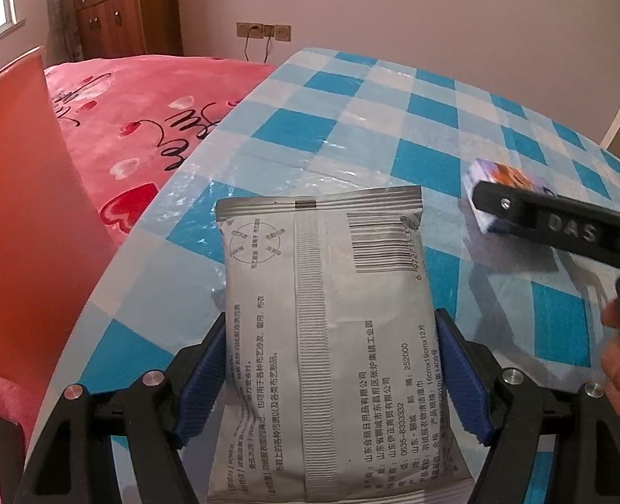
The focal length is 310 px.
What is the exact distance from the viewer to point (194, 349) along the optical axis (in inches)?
3.64

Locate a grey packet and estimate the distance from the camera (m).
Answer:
(333,344), 0.094 m

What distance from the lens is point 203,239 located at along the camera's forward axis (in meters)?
0.171

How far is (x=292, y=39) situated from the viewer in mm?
1300

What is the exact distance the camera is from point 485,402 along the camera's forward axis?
6.3 cm

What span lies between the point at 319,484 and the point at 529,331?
14.7 centimetres

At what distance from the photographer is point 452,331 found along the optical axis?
9.4 cm

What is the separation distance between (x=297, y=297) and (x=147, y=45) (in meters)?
1.969

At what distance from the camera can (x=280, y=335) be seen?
9.6 centimetres

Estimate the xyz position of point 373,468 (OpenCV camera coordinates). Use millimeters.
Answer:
(18, 68, 77)

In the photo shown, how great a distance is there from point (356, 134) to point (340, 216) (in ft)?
0.483

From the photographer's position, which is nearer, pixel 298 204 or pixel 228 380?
pixel 228 380

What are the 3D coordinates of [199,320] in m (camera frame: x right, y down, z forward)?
(-0.055, 0.034, 0.143)

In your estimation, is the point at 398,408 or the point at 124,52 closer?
the point at 398,408

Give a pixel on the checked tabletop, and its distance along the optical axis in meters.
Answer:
[388, 119], 0.262 meters

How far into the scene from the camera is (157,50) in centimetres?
139.6

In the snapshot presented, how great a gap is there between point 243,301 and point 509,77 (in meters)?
1.477

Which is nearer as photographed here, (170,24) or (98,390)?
(98,390)

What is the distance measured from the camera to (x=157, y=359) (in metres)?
0.129
